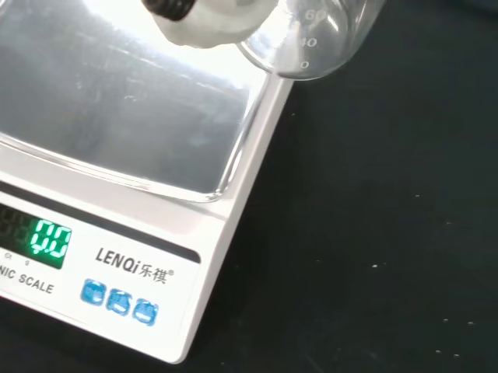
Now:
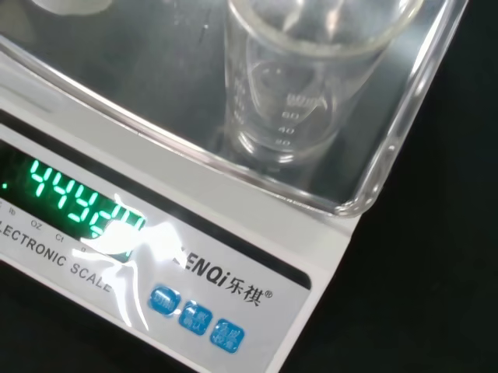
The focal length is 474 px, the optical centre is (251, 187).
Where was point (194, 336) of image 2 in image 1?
[120, 316]
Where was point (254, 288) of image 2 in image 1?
[159, 270]
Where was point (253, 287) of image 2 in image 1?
[159, 269]
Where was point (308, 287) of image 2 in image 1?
[199, 262]
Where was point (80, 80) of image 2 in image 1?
[11, 133]
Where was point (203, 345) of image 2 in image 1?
[128, 323]
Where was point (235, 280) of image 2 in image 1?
[144, 266]
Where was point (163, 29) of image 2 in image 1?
[70, 92]
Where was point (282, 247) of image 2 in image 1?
[175, 234]
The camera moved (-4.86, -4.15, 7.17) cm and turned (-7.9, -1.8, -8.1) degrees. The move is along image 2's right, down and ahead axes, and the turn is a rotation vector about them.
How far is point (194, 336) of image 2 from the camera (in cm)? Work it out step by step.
In image 1: (120, 316)
Lens distortion: small
Corrected for the turn = (120, 316) rotated by (7.9, 1.8, 8.1) degrees = (127, 230)
Shift in y = 230 - 336 = -106 px
Pixels from centre = 230 - 187 = 43 px
Depth = (focal length * move down - pixels from centre * move ahead) / shift = (474 * (-4.15) - 43 * 7.17) / (-106) = (-1967.1 - 308.31) / (-106) = -2275.41 / (-106) = 21.5 cm
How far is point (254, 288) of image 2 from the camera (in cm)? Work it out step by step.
In image 1: (159, 270)
Lens distortion: small
Corrected for the turn = (159, 270) rotated by (7.9, 1.8, 8.1) degrees = (169, 191)
Shift in y = 191 - 288 = -97 px
Pixels from centre = 191 - 187 = 4 px
Depth = (focal length * move down - pixels from centre * move ahead) / shift = (474 * (-4.15) - 4 * 7.17) / (-97) = (-1967.1 - 28.68) / (-97) = -1995.78 / (-97) = 20.6 cm
